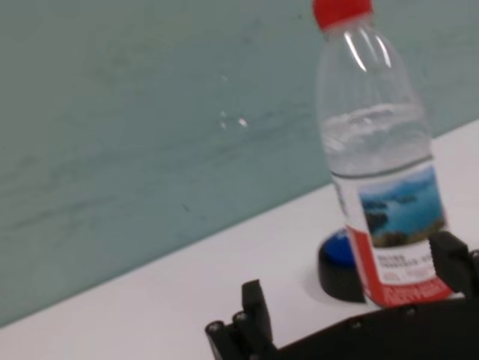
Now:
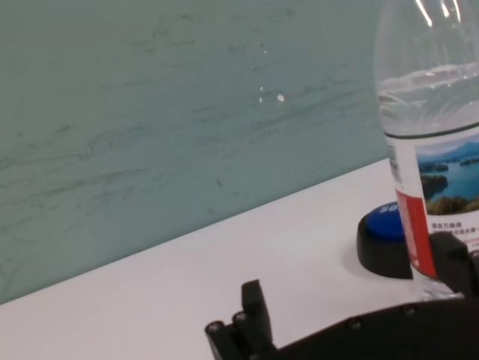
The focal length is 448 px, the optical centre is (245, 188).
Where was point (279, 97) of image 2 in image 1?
[241, 121]
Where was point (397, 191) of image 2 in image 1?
[346, 225]
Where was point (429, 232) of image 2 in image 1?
[376, 263]
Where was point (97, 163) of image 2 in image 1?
[59, 195]
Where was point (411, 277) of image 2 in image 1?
[367, 302]
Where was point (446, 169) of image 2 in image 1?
[386, 206]
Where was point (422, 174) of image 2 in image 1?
[366, 211]
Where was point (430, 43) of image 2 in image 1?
[365, 89]
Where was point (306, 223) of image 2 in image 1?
[270, 246]
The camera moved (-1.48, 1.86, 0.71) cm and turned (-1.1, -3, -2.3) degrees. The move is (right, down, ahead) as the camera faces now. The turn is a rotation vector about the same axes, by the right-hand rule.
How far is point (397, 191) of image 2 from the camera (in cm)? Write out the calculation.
Same point in image 1: (346, 225)
Lens distortion: small
Without the rotation = (346, 225) rotated by (1.1, 3, 2.3) degrees = (369, 221)
Parallax in y = 221 - 191 = 30 px
Pixels from centre = 221 - 188 = 33 px
Depth = (focal length * move down - pixels from centre * move ahead) / parallax = (448 * 1.86 - 33 * 0.71) / 30 = (833.28 - 23.43) / 30 = 809.85 / 30 = 27.0 cm
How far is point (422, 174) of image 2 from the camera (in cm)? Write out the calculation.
Same point in image 1: (366, 211)
Lens distortion: small
Without the rotation = (366, 211) rotated by (1.1, 3, 2.3) degrees = (391, 208)
Parallax in y = 208 - 174 = 34 px
Pixels from centre = 208 - 188 = 20 px
Depth = (focal length * move down - pixels from centre * move ahead) / parallax = (448 * 1.86 - 20 * 0.71) / 34 = (833.28 - 14.2) / 34 = 819.08 / 34 = 24.1 cm
